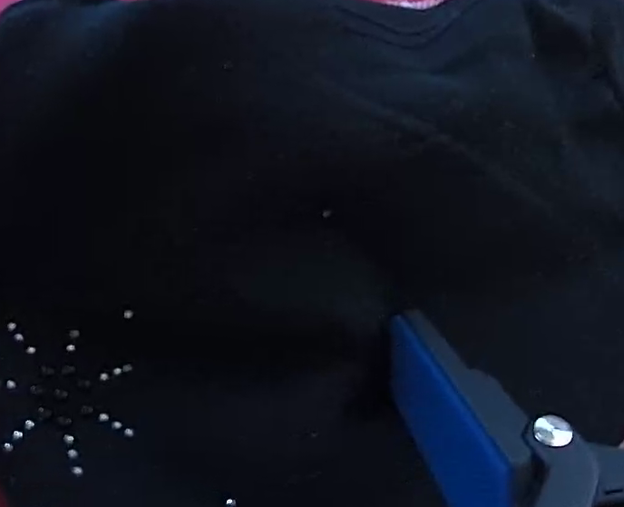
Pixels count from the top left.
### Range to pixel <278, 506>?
I'd say 103 millimeters.

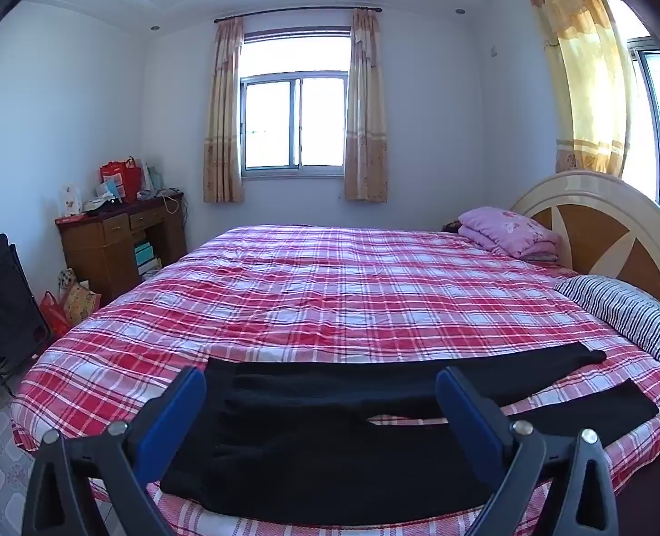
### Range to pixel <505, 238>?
I'd say 1191 millimeters.

